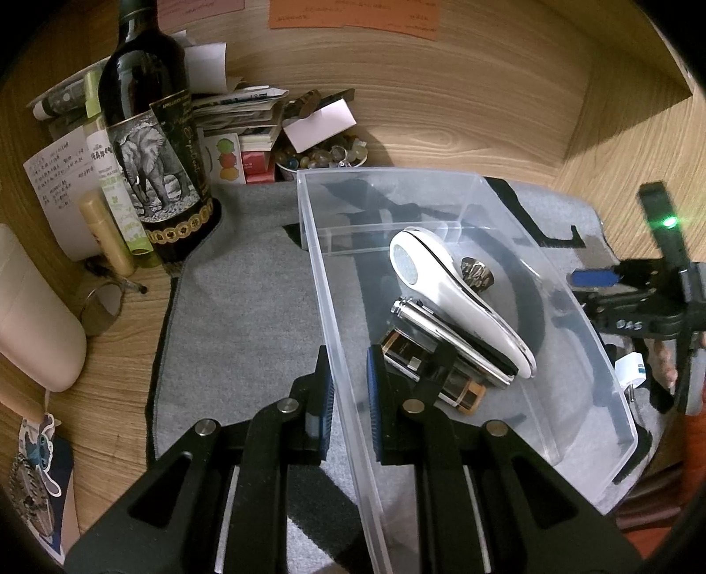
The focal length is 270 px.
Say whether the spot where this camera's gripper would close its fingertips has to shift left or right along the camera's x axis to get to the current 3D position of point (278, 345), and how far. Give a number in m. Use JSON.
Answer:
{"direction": "left", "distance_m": 0.053}

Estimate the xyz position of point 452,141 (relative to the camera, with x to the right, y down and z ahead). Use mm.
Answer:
(153, -221, 357)

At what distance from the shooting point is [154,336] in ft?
0.608

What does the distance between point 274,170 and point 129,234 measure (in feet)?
0.552

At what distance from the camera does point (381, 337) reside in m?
0.193

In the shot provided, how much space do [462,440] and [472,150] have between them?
1.423 feet

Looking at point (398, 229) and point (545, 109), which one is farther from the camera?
point (545, 109)

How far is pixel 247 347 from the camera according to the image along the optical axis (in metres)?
0.181

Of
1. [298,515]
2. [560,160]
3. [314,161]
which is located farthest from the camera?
[560,160]

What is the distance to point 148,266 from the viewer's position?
230mm

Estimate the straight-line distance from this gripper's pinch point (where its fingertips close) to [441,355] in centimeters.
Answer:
6.7

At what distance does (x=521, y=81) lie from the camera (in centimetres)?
26.9

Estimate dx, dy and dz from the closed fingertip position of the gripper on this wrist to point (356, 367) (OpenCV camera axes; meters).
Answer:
(0.003, 0.020, 0.046)

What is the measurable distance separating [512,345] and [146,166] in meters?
0.283

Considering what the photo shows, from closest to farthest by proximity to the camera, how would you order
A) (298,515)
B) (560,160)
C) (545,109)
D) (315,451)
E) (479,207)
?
(315,451) → (298,515) → (479,207) → (545,109) → (560,160)

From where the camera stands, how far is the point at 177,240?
0.615 feet

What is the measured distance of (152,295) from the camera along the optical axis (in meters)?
0.211

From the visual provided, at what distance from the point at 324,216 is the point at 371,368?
0.489 ft

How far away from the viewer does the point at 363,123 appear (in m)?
0.323

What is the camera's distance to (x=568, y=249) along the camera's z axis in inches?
11.45

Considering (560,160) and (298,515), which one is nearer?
(298,515)

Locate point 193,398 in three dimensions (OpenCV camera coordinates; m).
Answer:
(-0.109, 0.078, 0.151)

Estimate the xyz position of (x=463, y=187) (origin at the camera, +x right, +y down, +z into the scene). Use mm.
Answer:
(102, -91, 225)

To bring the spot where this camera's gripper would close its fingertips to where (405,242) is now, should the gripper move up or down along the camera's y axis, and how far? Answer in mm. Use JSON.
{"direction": "up", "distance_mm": 67}

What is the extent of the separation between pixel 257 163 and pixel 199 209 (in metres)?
0.083

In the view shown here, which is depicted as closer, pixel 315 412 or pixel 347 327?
pixel 315 412

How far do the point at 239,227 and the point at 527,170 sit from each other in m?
0.494
